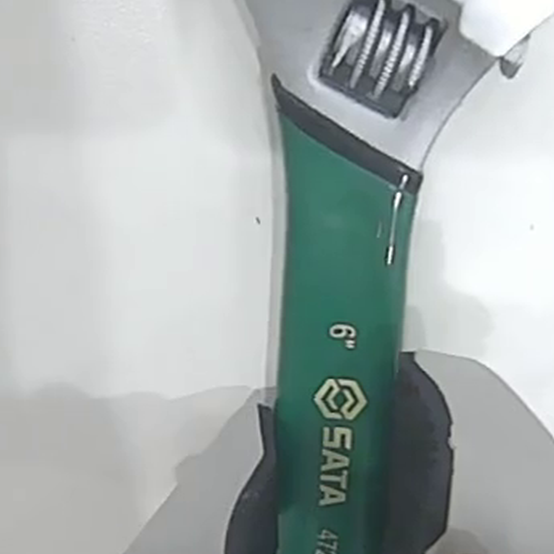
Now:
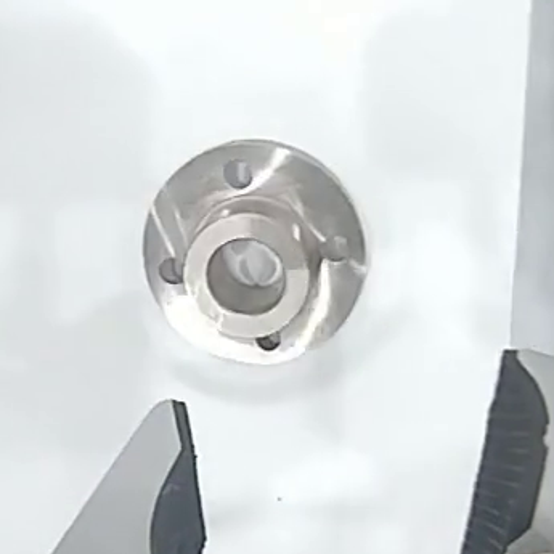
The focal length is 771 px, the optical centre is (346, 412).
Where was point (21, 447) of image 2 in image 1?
out of view
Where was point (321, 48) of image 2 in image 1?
out of view
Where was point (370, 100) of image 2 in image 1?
out of view
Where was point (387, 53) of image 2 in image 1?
out of view
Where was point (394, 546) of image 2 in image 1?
out of view
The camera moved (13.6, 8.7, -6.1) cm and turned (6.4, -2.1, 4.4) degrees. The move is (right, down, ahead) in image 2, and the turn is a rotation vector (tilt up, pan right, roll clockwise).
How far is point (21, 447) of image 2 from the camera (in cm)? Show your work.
Same point in image 1: out of view, so can't triangulate
Depth: about 22.8 cm
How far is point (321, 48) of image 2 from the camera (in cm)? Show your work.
Same point in image 1: out of view, so can't triangulate
Depth: about 17.7 cm
